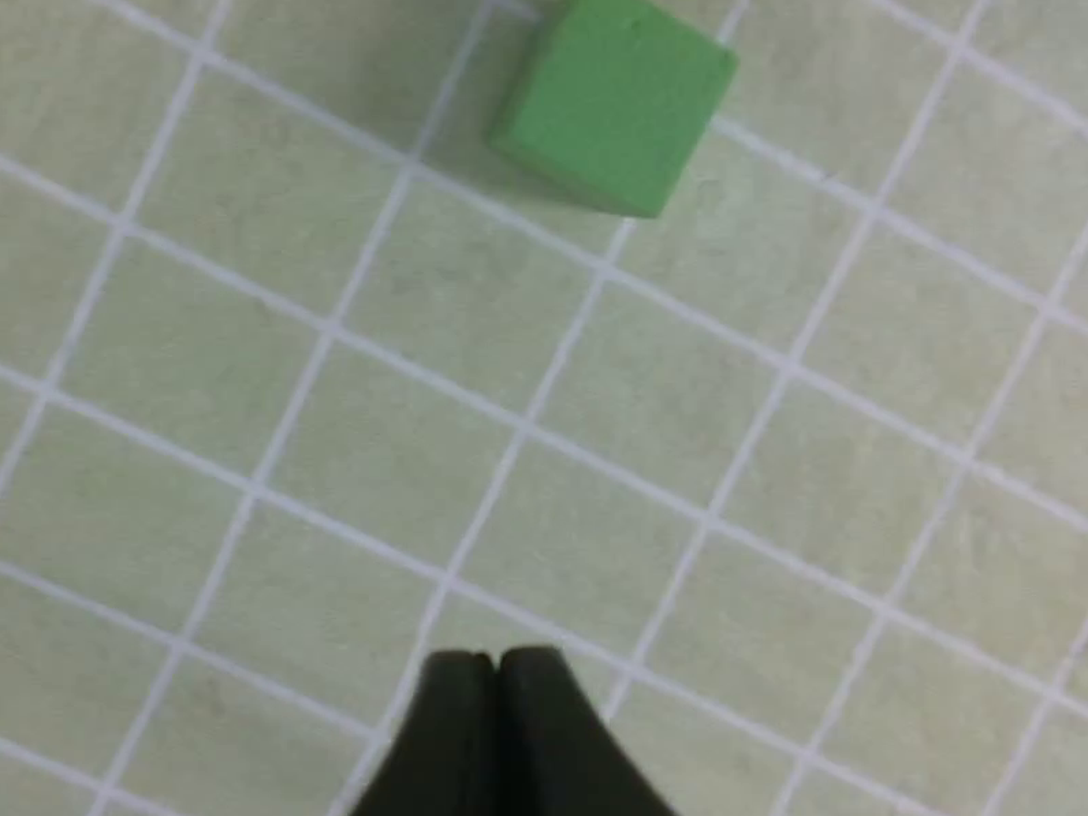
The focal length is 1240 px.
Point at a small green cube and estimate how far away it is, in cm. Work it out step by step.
Position in the image: (622, 84)
Edge pixels: (531, 53), (696, 144)
Span in pixels = √((696 − 531)² + (144 − 53)²) = 188 px
Physical span ≈ 3.6 cm
Depth = focal length × physical span ÷ span in pixels = 1240 × 3.6 ÷ 188 = 23.7 cm
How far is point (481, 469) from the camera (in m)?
0.280
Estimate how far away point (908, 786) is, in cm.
30.3
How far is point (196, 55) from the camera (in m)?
0.260
